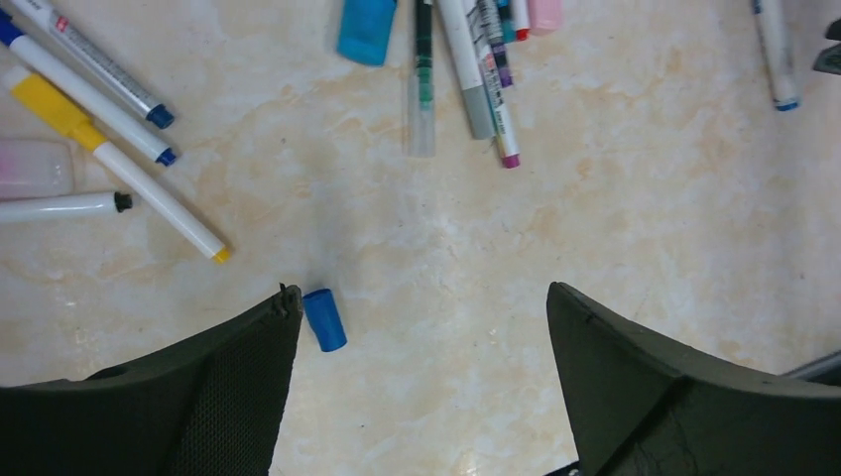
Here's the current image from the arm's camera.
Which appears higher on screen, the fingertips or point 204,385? The fingertips.
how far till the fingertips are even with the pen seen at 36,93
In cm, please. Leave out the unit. 7.7
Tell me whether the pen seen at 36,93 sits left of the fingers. Yes.
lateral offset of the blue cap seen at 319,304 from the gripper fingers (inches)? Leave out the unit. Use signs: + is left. 2.2
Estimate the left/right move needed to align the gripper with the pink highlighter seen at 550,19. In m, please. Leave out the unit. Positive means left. -0.074
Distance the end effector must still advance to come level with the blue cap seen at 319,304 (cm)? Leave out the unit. 3.5
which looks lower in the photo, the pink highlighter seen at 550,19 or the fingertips The fingertips.
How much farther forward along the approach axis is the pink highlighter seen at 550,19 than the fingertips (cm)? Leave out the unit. 18.6
